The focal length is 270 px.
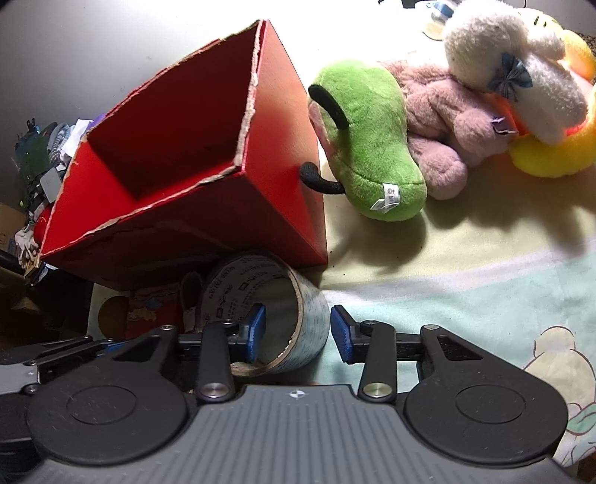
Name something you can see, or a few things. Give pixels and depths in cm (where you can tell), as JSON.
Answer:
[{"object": "grey tape roll", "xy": [261, 298]}, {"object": "red cardboard box", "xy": [186, 123], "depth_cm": 29.8}, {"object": "pale bedsheet", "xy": [466, 279], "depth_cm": 17.2}]

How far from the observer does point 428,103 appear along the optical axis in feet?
0.58

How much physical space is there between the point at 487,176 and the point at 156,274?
29.8 cm

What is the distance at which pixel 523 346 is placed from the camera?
0.447ft

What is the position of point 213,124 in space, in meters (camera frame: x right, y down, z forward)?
(-0.102, -0.142, 0.304)

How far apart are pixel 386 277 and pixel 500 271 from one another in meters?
0.09

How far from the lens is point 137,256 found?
188mm

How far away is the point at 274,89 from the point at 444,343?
17.7cm

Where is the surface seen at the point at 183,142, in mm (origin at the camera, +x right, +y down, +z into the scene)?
(-151, -131, 327)

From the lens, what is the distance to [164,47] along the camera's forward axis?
0.50 meters

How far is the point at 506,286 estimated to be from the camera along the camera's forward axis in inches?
6.21

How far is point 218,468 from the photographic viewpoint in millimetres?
34

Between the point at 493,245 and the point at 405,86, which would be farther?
the point at 405,86

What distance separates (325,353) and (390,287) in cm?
6.7

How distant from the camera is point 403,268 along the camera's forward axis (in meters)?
0.19

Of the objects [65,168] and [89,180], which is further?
[65,168]

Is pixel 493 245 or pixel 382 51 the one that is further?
pixel 382 51

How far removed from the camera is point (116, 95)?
60.1 cm
